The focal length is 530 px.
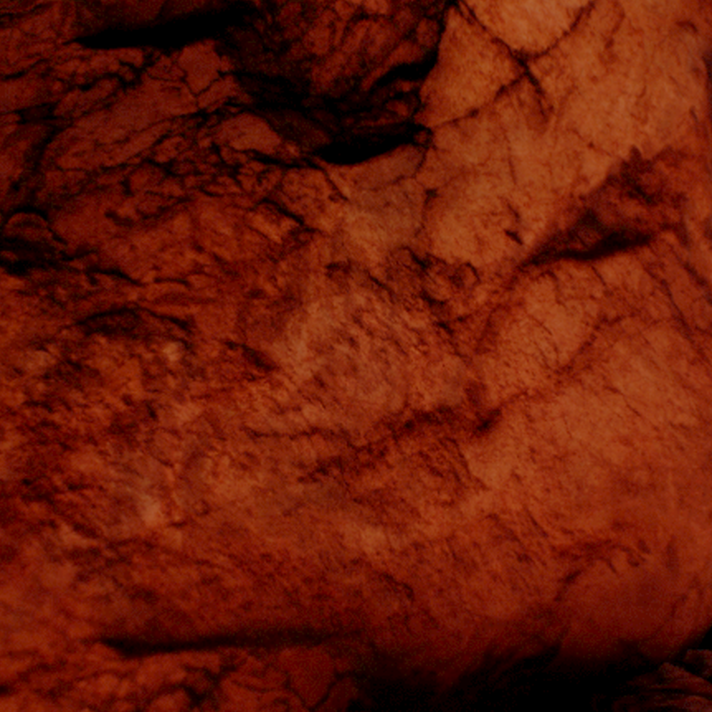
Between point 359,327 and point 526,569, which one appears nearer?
point 359,327

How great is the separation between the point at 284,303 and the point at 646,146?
537cm

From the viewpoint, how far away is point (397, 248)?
6241mm

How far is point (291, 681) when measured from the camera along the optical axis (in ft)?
18.0

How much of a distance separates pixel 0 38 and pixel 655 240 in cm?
938

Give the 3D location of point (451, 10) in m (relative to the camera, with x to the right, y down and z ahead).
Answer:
(1.24, -4.36, 7.24)

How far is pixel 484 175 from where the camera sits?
22.9 ft

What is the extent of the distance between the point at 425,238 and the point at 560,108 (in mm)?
2817

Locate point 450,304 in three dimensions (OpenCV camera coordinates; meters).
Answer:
(1.10, -0.56, 6.20)

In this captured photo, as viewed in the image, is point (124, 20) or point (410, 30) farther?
point (124, 20)

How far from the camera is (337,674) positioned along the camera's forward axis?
590 centimetres

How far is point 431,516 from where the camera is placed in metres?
6.00

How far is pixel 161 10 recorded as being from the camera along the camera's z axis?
770cm

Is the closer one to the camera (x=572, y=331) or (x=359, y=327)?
(x=359, y=327)

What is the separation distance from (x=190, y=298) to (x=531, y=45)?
5473 millimetres

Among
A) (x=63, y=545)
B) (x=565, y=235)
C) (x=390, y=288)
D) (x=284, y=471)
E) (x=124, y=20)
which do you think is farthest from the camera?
(x=124, y=20)

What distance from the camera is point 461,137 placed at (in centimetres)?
712

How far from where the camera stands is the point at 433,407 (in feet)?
19.7

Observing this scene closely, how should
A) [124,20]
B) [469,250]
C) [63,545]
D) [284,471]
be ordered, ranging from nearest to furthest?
[63,545] < [284,471] < [469,250] < [124,20]

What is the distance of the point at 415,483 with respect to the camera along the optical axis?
5988 millimetres

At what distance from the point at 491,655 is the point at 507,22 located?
26.7 ft

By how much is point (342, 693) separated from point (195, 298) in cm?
489

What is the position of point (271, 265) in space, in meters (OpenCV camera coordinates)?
(-0.91, -0.96, 5.93)
